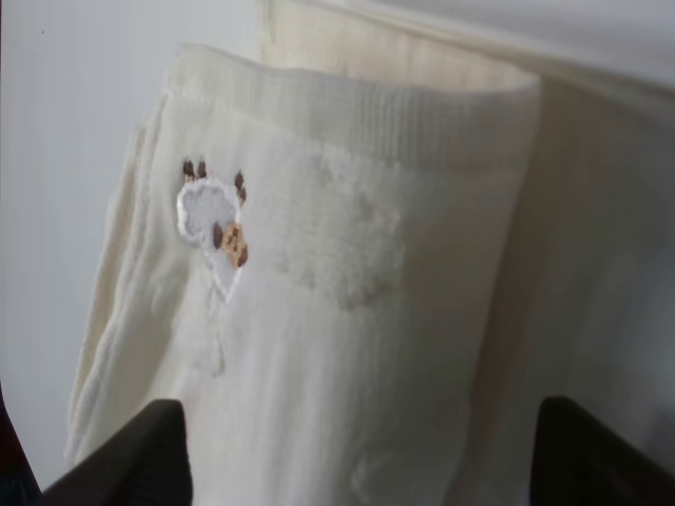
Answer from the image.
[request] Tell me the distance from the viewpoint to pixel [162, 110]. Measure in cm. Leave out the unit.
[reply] 18
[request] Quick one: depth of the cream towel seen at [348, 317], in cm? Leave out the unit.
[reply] 12
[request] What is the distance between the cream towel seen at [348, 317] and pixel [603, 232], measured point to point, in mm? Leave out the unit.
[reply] 47
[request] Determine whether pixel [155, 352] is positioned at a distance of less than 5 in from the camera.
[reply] No.
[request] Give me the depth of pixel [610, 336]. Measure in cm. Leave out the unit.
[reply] 11
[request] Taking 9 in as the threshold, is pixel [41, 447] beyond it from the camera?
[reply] Yes.
